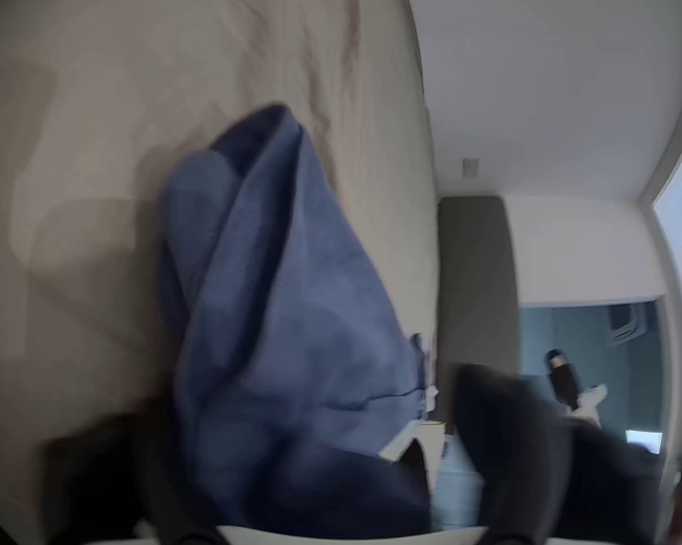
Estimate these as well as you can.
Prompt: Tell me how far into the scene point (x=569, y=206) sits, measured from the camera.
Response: 53.6 in

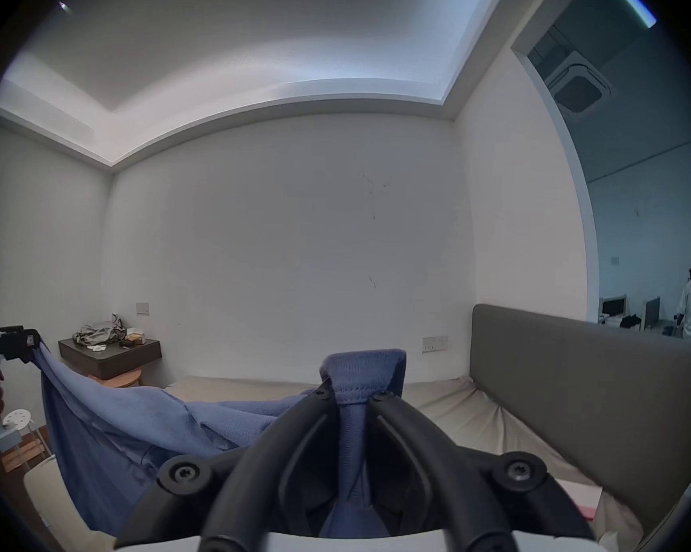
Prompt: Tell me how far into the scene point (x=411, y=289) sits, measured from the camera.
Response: 52.5 in

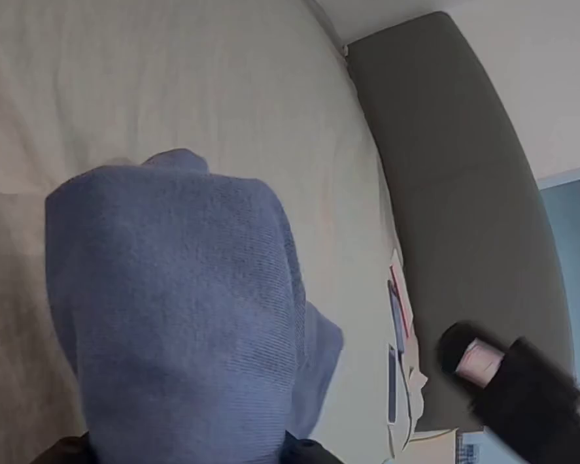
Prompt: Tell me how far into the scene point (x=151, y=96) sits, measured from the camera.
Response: 8.0 in

